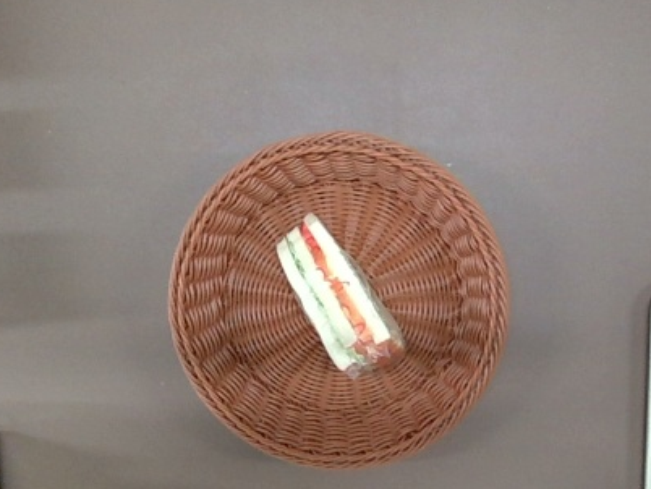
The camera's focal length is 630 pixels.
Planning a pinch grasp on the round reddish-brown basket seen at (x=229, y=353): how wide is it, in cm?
approximately 29.0cm
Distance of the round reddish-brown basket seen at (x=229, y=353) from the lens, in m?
approximately 0.584m
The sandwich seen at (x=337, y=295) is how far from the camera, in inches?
approximately 19.4in
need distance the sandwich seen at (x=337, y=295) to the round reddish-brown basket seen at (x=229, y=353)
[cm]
approximately 14.8cm
